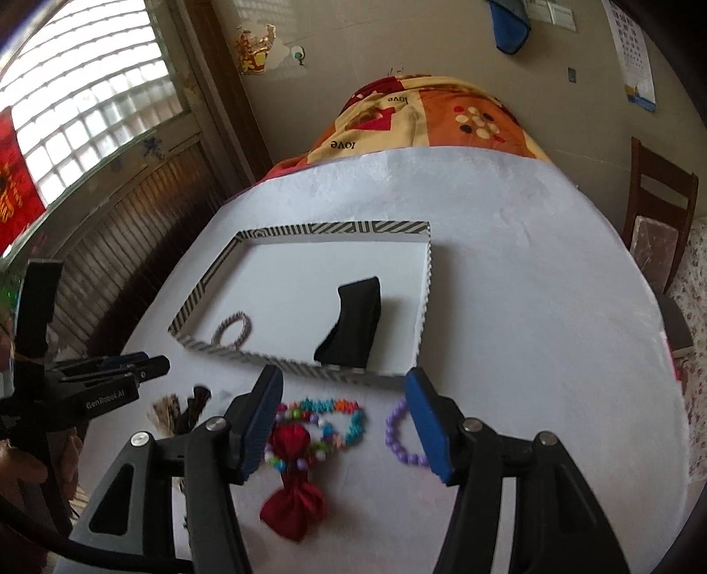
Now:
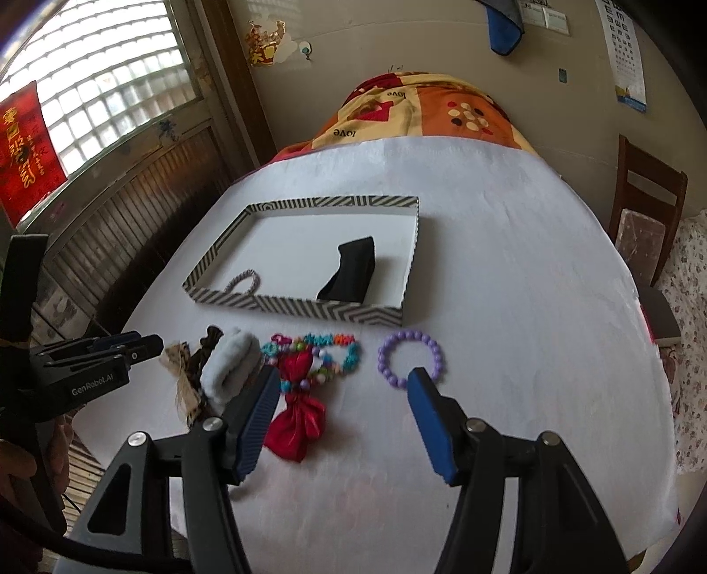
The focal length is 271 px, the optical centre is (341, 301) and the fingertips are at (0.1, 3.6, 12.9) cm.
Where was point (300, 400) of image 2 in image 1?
[298, 481]
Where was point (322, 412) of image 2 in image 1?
[321, 498]
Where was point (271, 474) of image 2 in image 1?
[271, 549]
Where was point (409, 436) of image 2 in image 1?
[419, 514]
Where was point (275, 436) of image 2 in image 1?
[273, 511]
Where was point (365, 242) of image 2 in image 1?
[369, 284]
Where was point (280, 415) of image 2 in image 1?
[277, 493]
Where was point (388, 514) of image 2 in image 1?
out of view
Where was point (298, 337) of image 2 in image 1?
[293, 403]
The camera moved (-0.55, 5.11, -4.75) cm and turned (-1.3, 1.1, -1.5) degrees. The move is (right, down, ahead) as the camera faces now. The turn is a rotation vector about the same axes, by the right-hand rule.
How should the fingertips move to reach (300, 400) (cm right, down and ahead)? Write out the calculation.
Match in image 1: (298, 481)
Lens distortion: too large to triangulate
Depth: about 22.3 cm
Right of the camera: about -3.5 cm
Down from the camera: about 8.6 cm
From the fingertips = (right, down, depth) - fingertips = (-3.5, 8.6, 22.3) - (0.1, 3.6, 12.9) = (-3.6, 5.0, 9.4) cm
Would closing now pinch that exact spot? no
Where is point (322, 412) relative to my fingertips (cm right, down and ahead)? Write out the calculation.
Match in image 1: (321, 498)
Lens distortion: too large to triangulate
Depth: about 20.9 cm
Right of the camera: about -1.6 cm
Down from the camera: about 9.1 cm
From the fingertips = (right, down, depth) - fingertips = (-1.6, 9.1, 20.9) - (0.1, 3.6, 12.9) = (-1.7, 5.5, 8.0) cm
Would closing now pinch that exact spot? no
